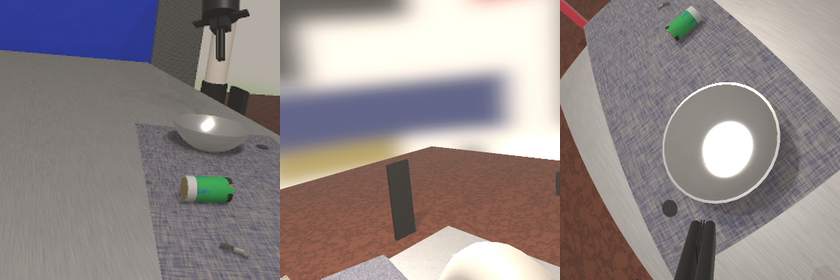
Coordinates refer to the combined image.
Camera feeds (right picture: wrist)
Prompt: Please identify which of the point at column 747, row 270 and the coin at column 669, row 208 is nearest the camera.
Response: the point at column 747, row 270

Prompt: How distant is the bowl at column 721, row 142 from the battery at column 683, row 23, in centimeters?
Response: ~22.0 cm

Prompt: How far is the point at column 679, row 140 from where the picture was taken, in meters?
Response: ~0.319 m

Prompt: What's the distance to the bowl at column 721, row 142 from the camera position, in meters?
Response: ~0.314 m

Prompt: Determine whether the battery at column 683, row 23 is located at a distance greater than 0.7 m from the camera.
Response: nope

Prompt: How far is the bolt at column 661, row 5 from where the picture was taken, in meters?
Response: ~0.460 m

